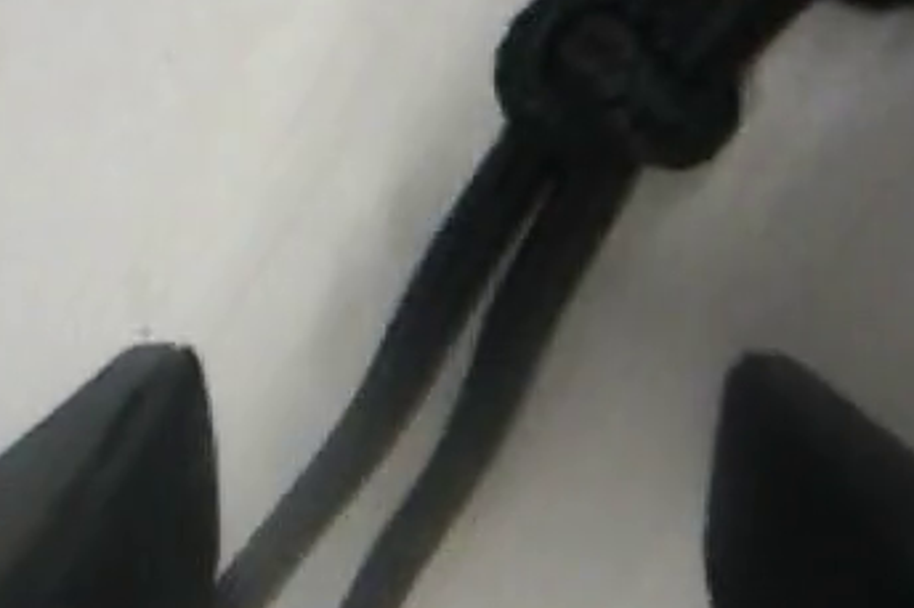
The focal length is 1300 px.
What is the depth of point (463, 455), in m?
0.154
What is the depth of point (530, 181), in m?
0.137
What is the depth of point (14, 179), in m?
0.179
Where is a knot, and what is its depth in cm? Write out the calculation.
Pixel: (583, 83)
Edge pixels: (524, 11), (692, 166)
Apparent size = √((692 - 524)² + (166 - 11)²) = 229 px
Real size ≈ 2.3 cm
Distance from the camera = focal length × real size / apparent size = 1300 × 2.3 / 229 = 13.1 cm
